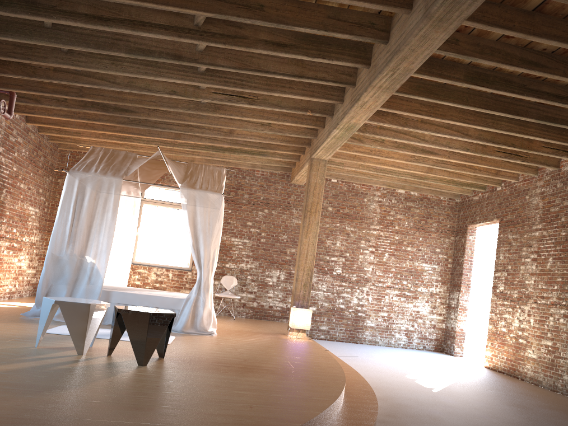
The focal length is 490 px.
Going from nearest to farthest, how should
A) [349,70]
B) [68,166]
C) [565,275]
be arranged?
[349,70] → [565,275] → [68,166]

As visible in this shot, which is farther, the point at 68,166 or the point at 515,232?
the point at 68,166

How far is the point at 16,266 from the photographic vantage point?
30.2 feet

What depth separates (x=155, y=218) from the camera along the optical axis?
35.9ft

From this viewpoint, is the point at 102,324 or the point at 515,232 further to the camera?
the point at 515,232

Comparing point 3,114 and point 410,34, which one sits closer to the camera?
point 410,34

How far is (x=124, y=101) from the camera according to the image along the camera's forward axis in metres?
7.47

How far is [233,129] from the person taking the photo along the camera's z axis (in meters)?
8.29

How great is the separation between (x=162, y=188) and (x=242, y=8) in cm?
678

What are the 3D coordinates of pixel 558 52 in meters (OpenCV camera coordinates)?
(2.85, -1.66, 5.16)

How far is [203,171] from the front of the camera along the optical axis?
824 centimetres

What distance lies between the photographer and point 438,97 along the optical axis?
20.5 ft

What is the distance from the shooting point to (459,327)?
1086 cm

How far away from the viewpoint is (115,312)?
15.2ft

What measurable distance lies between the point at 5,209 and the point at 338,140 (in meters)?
5.64

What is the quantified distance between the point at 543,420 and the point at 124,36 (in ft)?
21.2

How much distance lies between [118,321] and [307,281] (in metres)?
4.14

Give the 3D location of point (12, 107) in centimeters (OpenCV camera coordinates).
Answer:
(-391, -150, 748)

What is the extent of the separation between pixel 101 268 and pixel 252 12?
4.22 metres

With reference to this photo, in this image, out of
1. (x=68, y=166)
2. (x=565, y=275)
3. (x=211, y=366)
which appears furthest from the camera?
(x=68, y=166)

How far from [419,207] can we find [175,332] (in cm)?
691

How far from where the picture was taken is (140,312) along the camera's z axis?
4.52 metres

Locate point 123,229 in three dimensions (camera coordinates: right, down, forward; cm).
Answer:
(-287, 31, 903)
